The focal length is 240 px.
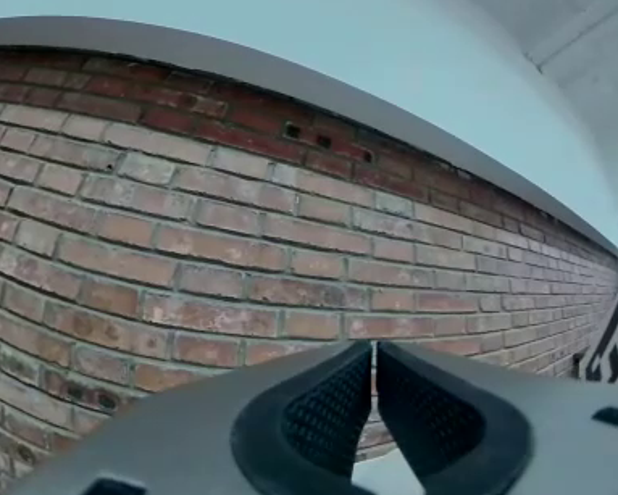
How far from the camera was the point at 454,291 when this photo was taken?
586 millimetres

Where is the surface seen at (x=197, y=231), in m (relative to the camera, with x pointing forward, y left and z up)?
(0.454, 0.207, 0.027)

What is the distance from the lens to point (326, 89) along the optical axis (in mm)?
465

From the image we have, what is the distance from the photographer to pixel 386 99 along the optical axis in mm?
461

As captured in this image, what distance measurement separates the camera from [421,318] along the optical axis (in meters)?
0.542

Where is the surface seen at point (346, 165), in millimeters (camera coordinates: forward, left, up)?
(566, -85, 200)

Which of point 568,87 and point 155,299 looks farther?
point 568,87

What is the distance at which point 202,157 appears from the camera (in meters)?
0.481

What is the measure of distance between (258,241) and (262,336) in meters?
0.176

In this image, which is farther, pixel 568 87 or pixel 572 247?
pixel 568 87

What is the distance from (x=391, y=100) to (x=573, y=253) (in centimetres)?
145.3

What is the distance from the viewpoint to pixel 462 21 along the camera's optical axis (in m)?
0.766

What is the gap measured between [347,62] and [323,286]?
0.497 m

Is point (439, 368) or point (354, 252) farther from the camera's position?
point (354, 252)

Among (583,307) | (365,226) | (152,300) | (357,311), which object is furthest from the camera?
(583,307)

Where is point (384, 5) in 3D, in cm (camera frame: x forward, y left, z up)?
(56.9, -20.6, 82.2)

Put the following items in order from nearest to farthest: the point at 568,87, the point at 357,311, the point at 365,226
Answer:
1. the point at 357,311
2. the point at 365,226
3. the point at 568,87

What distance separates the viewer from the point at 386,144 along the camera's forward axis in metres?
0.615

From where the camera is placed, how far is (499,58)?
79.8 centimetres

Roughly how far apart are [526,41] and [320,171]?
8.150 feet

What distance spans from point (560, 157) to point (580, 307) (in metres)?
0.880

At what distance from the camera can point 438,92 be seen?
0.530 m

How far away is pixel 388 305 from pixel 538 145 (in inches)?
39.26
